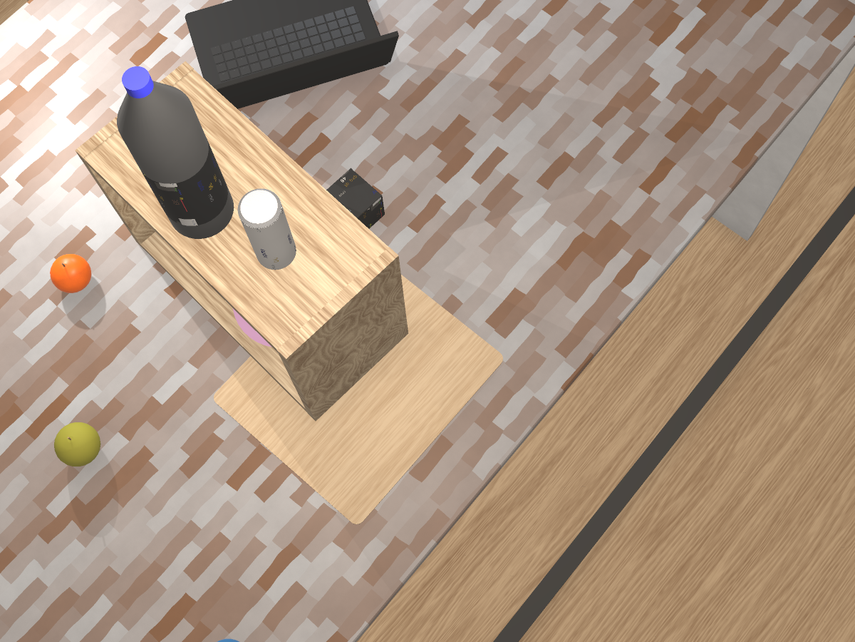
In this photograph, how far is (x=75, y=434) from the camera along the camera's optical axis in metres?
1.570

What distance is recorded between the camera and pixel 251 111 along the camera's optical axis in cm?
182.7

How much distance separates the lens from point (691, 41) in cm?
185.4

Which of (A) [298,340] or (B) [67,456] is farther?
(B) [67,456]

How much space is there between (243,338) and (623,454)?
1189 mm

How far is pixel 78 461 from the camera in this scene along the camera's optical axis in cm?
157.3

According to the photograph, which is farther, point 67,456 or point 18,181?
point 18,181

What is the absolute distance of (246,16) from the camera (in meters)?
1.883

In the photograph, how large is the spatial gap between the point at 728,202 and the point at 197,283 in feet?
4.858

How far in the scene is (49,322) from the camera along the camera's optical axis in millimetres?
1699

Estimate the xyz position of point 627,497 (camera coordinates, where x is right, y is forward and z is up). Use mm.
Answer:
(217, 1148, -191)

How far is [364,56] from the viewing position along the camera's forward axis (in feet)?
5.676

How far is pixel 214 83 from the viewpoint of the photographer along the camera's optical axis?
1.836 m

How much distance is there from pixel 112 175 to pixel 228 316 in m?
0.318

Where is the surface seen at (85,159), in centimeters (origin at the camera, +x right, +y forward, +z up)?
(-47.0, 145.7, 22.2)

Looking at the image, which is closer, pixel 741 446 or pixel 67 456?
pixel 67 456

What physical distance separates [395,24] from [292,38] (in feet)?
0.602
